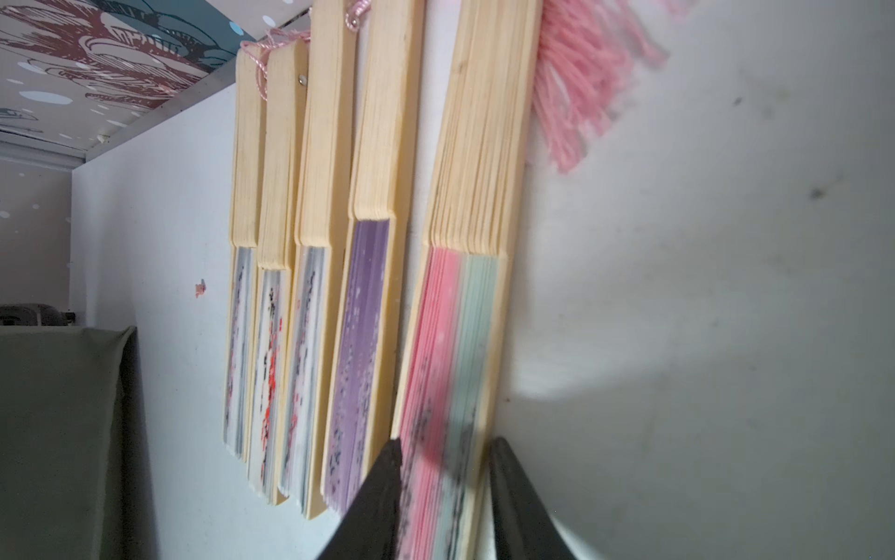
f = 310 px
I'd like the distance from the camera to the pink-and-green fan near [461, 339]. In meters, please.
That's 0.097 meters.
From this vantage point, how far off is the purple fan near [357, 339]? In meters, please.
0.121 meters, roughly.
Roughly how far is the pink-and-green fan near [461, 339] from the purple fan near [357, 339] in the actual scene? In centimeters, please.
4.6 centimeters
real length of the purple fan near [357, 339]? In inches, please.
Somewhere around 4.2 inches.
